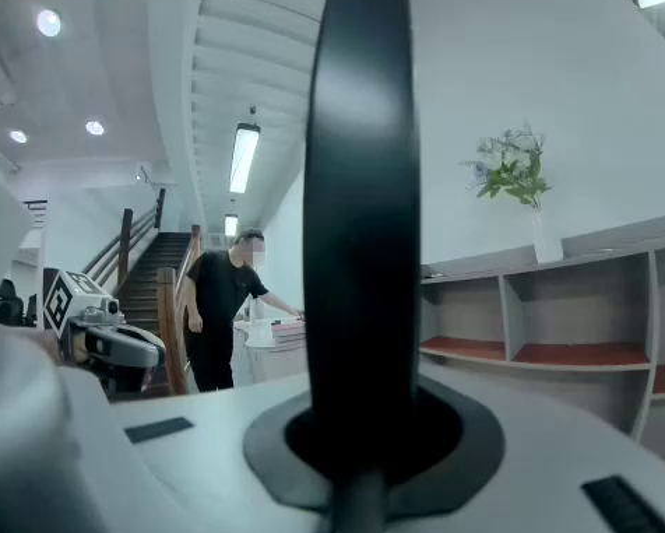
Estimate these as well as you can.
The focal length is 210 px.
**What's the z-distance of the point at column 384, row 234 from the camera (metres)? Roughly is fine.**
About 0.05 m from the camera.

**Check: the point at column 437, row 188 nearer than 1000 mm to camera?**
yes

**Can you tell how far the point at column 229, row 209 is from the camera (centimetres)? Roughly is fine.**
379 cm, roughly.

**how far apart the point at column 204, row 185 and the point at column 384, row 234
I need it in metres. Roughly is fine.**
Just about 3.63 m.

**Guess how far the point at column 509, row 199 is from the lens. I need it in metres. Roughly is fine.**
About 0.43 m from the camera.

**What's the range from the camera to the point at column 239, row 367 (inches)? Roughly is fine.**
I'd say 75 in.

